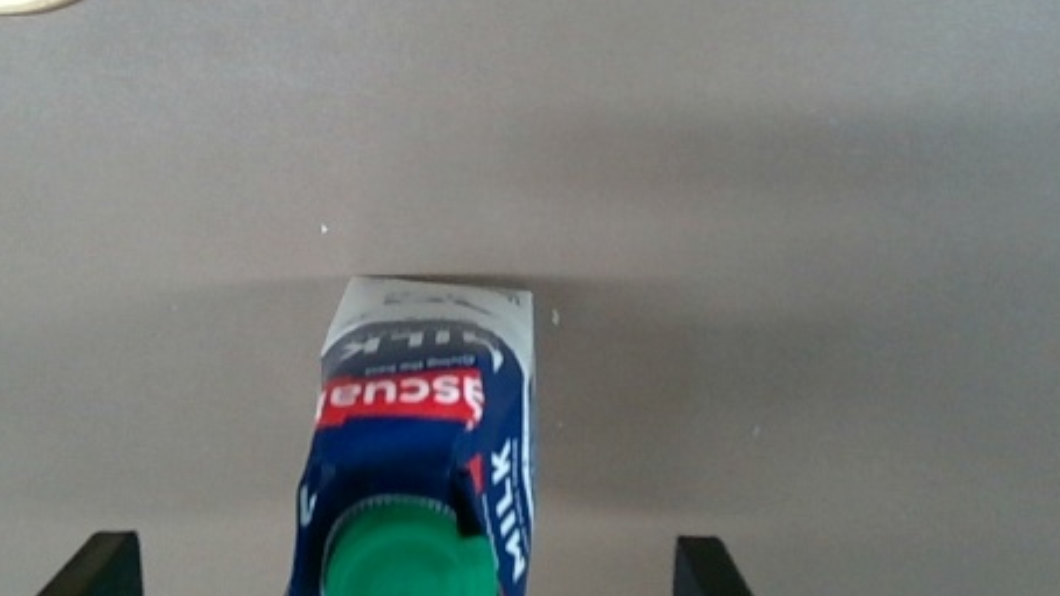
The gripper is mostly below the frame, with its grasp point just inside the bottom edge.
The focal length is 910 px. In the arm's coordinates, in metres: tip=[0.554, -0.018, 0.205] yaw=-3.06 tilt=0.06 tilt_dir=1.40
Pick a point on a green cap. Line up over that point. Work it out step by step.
Green cap: at (406, 580)
Where the gripper would land: (414, 544)
Error right in the picture ≈ -0.002 m
Error up in the picture ≈ -0.007 m
Picture right, in the arm's axes = (cos(yaw), sin(yaw)) = (cos(-3.06), sin(-3.06)) = (-0.997, -0.082)
Picture up, in the arm's axes = (-sin(yaw), cos(yaw)) = (0.082, -0.997)
Move = error right × picture right + error up × picture up = -0.002 × (-0.997, -0.082) + (-0.007) × (0.082, -0.997) = (0.001, 0.007) m
New position = tip + move = (0.554, -0.018) + (0.001, 0.007) = (0.555, -0.011) m
Distance to move = √(0.001² + 0.007²) = 0.007 m
Lined up before the move (within 0.02 m)? 0.007 < 0.02, so yes
